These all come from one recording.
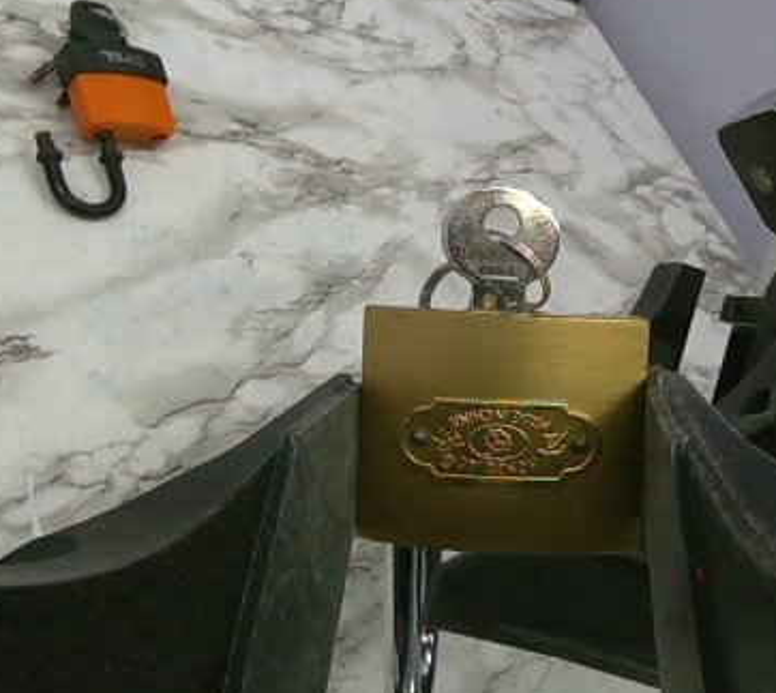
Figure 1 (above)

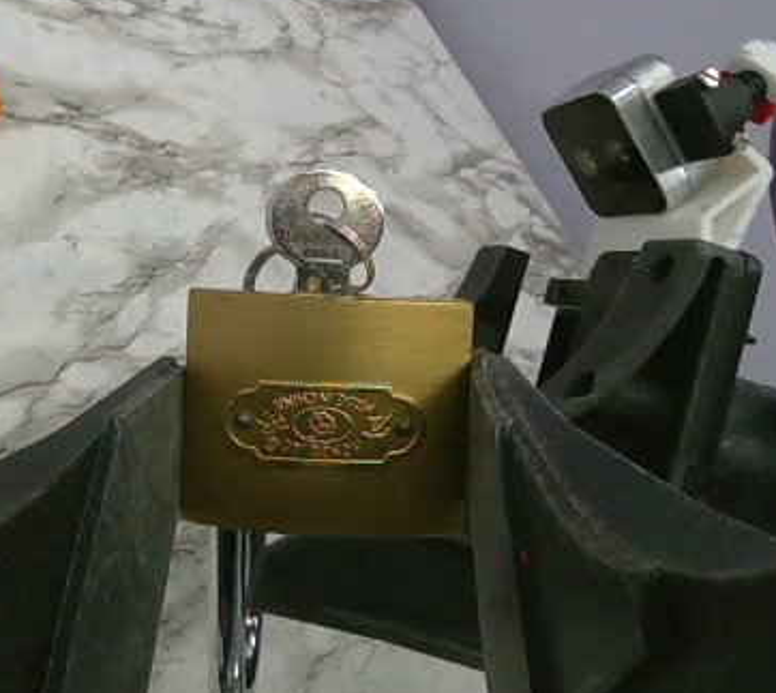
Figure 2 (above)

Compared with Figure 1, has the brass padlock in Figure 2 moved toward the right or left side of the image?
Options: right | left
left
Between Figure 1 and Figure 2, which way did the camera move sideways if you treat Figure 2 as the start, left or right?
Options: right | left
left
